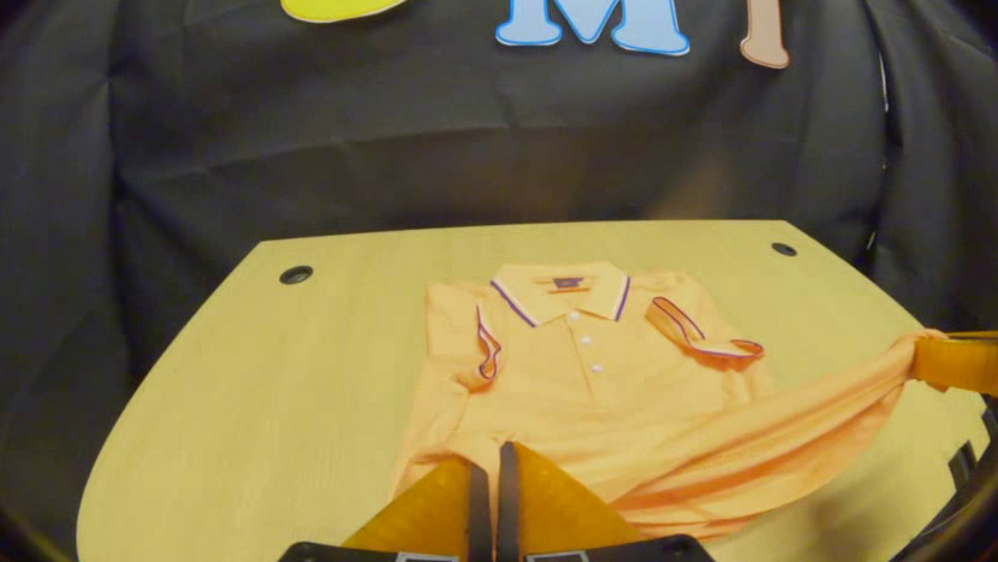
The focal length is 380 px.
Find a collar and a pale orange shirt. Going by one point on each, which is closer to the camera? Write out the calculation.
Collar: at (524, 283), depth ≈ 48.9 cm
Pale orange shirt: at (594, 365), depth ≈ 35.8 cm
Depths: 35.8 < 48.9
Closer: pale orange shirt
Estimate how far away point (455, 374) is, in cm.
35.1
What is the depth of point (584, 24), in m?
0.531
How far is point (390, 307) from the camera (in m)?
0.467
